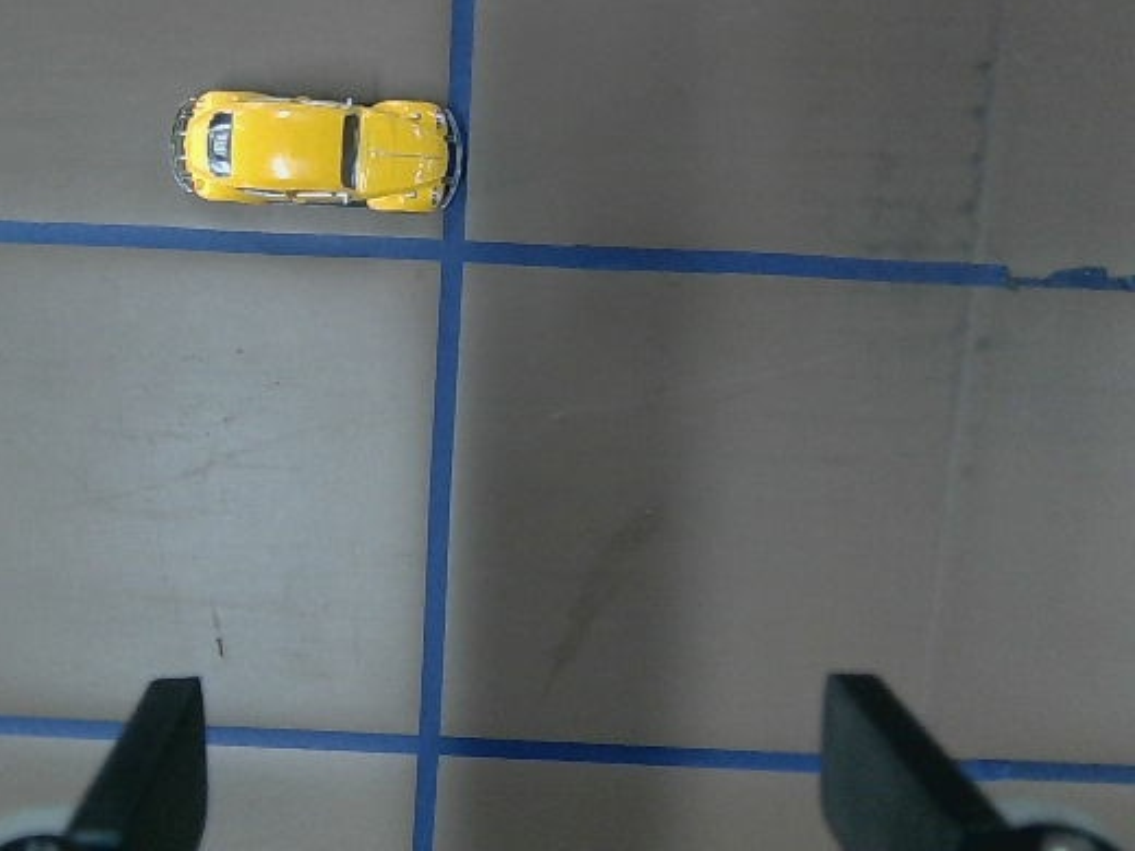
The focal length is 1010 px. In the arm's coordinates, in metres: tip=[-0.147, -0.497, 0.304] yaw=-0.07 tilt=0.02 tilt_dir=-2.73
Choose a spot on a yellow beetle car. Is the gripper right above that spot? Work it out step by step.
Yellow beetle car: pixel (245, 147)
Spot straight below the gripper: (478, 379)
Error right in the picture ≈ -0.097 m
Error up in the picture ≈ 0.105 m
Picture right, in the arm's axes = (cos(yaw), sin(yaw)) = (cos(-0.07), sin(-0.07)) = (0.998, -0.070)
Picture up, in the arm's axes = (-sin(yaw), cos(yaw)) = (0.070, 0.998)
Move = error right × picture right + error up × picture up = -0.097 × (0.998, -0.070) + 0.105 × (0.070, 0.998) = (-0.089, 0.112) m
Goal = tip + move = (-0.147, -0.497) + (-0.089, 0.112) = (-0.236, -0.385) m
Distance to move = √((-0.089)² + 0.112²) = 0.143 m
Lined up (within 0.02 m)? 0.143 ≥ 0.02, so no
